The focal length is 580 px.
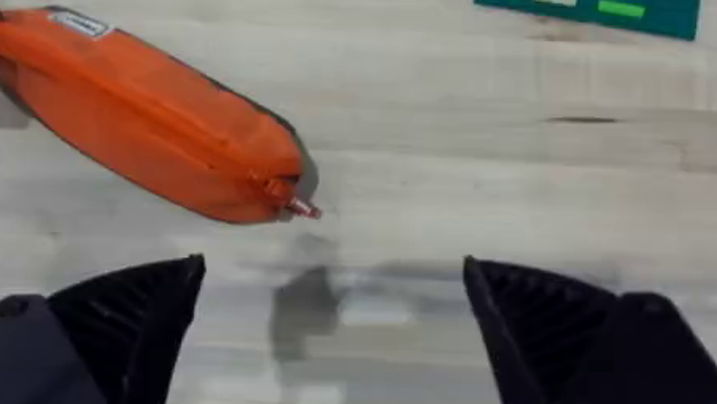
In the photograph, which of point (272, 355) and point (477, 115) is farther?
point (477, 115)

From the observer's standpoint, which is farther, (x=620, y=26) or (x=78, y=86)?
(x=620, y=26)

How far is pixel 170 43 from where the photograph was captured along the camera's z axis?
42.9 cm

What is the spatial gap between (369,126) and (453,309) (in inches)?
5.65

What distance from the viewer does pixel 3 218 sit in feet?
1.336

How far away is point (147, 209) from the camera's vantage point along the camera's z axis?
411 mm

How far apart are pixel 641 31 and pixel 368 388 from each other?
12.79 inches

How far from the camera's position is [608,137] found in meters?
0.429

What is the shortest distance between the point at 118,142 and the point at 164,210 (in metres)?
0.075

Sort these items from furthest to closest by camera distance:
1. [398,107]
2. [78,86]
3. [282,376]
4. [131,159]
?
[398,107] > [282,376] > [131,159] > [78,86]

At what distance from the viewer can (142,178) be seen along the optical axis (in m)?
0.378

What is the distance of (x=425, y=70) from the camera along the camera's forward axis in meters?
0.432

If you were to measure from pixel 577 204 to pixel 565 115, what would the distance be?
6.5 cm

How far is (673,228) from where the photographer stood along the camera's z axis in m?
0.421

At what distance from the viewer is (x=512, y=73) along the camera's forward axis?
1.423 ft

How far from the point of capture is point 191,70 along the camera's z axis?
378 mm

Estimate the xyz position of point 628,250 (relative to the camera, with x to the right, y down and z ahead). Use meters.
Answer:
(0.189, 0.034, 0.418)

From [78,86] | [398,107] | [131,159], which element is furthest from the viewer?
[398,107]

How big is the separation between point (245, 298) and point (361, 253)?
88 mm

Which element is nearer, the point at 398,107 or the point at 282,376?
the point at 282,376

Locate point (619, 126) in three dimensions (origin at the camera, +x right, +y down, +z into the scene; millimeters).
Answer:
(187, -54, 430)

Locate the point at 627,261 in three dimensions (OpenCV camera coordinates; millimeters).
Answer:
(188, 42, 417)

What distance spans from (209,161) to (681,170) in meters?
0.329
